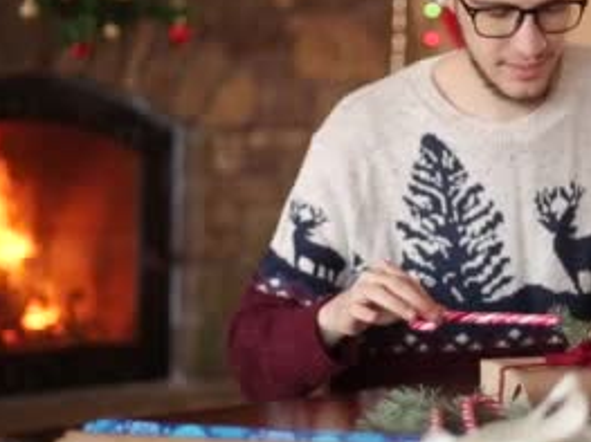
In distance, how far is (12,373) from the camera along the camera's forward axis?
3439 millimetres

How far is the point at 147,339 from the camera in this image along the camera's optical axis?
3613 millimetres

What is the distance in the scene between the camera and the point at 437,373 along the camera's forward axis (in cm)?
199

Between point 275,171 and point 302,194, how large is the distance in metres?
1.53

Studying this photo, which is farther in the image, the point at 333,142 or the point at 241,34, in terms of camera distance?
the point at 241,34

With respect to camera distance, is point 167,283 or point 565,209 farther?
point 167,283

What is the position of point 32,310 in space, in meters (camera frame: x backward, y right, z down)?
(-3.50, -0.56, 0.19)

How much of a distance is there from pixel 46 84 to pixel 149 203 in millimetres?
351

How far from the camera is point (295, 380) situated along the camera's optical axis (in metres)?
1.86

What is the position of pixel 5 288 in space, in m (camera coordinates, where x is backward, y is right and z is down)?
(-3.46, -0.61, 0.14)

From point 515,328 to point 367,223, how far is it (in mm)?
235

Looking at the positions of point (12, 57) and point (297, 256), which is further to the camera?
point (12, 57)

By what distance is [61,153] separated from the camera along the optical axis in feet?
11.5

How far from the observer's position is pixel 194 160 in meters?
3.54

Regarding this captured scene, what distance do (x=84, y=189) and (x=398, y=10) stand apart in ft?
2.69

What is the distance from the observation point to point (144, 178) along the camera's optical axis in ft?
11.7

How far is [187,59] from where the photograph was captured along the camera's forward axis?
3.49m

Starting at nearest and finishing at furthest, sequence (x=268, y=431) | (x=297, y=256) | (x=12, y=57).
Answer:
1. (x=268, y=431)
2. (x=297, y=256)
3. (x=12, y=57)

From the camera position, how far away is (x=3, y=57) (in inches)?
130

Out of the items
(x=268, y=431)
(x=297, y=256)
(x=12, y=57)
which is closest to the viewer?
(x=268, y=431)

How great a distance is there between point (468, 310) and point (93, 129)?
5.22 feet

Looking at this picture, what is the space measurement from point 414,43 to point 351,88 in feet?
0.61

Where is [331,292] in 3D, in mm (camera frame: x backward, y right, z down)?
(-2055, 46, 91)
